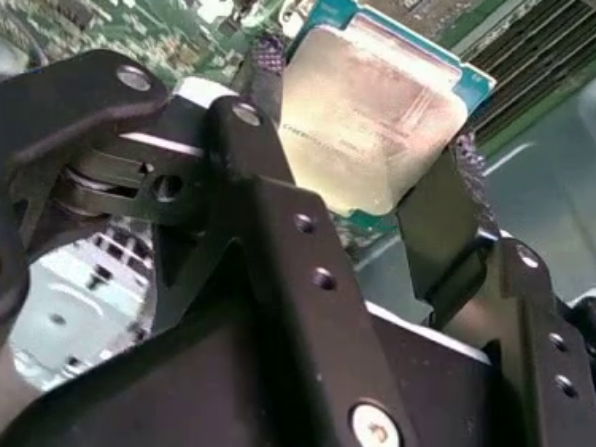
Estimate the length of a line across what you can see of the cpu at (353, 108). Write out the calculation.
True size ≈ 4.2 cm
Edges: (284, 67), (435, 158)
Apparent size = √((435 - 284)² + (158 - 67)²) = 176 px
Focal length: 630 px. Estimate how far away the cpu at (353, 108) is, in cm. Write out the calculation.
Depth = focal length × true size / apparent size = 630 × 4.2 / 176 = 15.0 cm
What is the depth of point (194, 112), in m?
0.115
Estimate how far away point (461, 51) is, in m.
0.277
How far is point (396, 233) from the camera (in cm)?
33.4
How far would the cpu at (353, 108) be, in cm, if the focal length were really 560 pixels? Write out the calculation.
Depth = focal length × true size / apparent size = 560 × 4.2 / 176 = 13.4 cm
